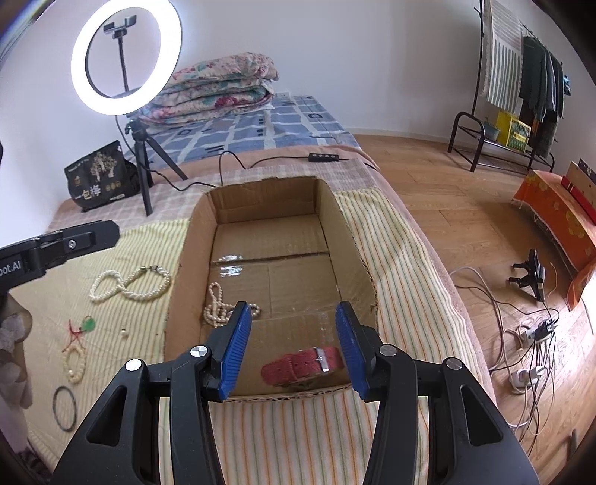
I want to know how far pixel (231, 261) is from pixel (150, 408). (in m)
~0.242 metres.

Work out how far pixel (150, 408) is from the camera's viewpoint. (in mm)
~49 millimetres.

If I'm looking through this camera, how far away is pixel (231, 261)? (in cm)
~28.6 centimetres.

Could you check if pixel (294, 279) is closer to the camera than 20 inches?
Yes.

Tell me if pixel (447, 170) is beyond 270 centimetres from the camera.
No.

